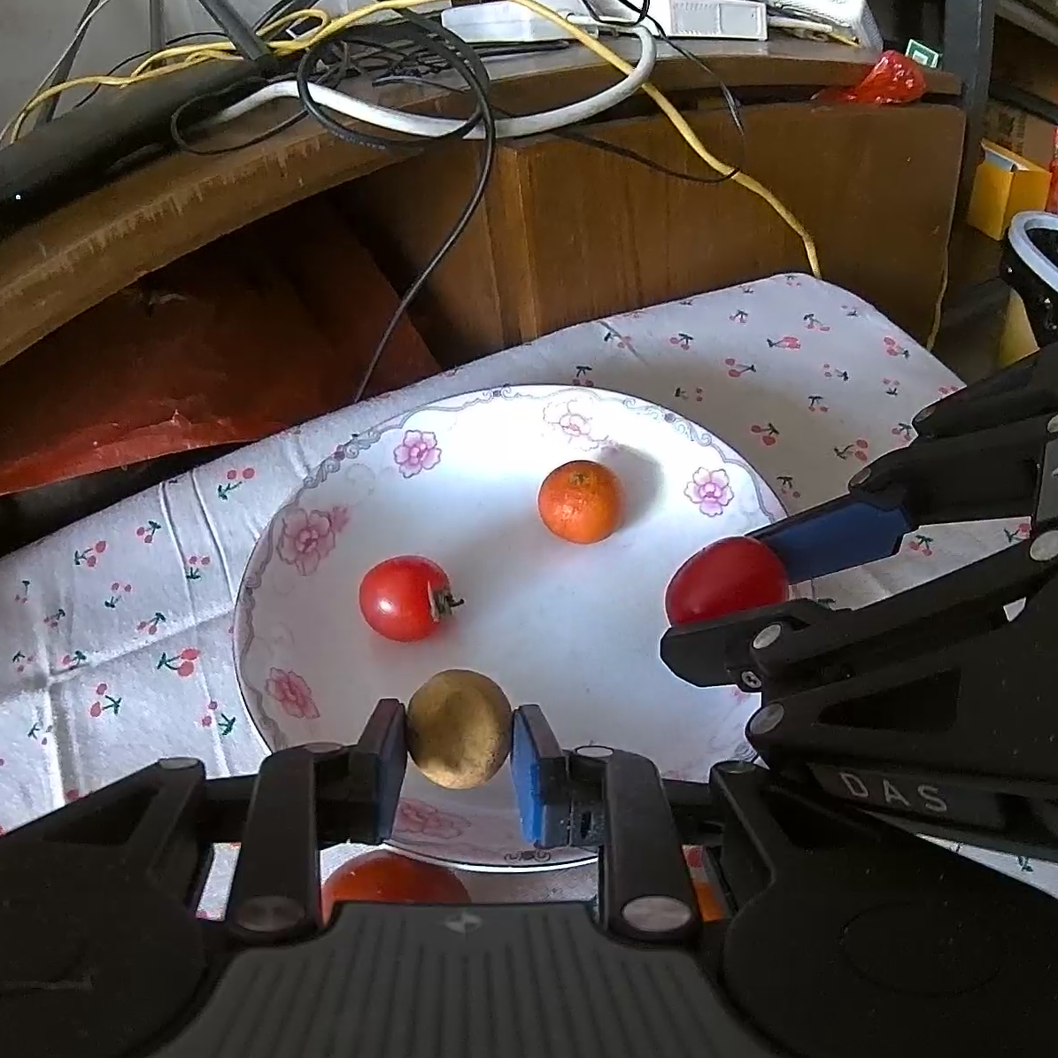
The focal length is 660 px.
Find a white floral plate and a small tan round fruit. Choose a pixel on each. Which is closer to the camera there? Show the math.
White floral plate: pixel (315, 623), depth ≈ 22.2 cm
Small tan round fruit: pixel (459, 729), depth ≈ 15.0 cm
Depths: 15.0 < 22.2
Closer: small tan round fruit
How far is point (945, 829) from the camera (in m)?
0.066
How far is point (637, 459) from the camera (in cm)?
24.3
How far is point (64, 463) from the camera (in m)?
0.267
